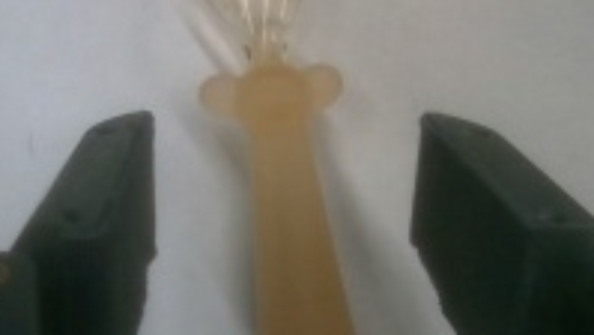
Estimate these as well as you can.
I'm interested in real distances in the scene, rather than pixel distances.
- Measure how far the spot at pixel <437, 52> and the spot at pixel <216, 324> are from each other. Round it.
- 7 centimetres
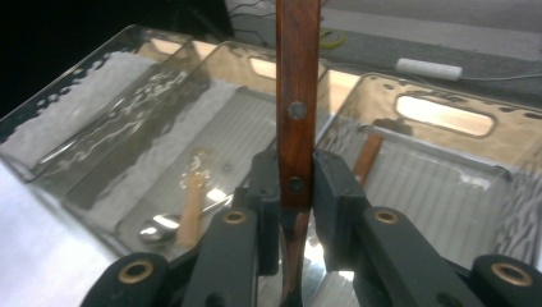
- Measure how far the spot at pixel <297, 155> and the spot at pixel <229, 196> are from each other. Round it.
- 24 centimetres
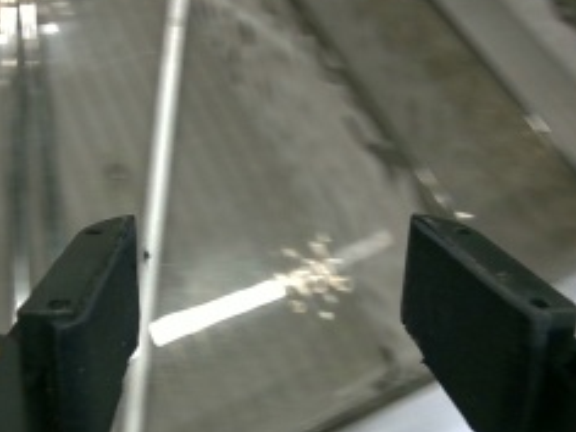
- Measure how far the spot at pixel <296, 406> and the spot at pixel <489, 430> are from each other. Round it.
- 13 centimetres
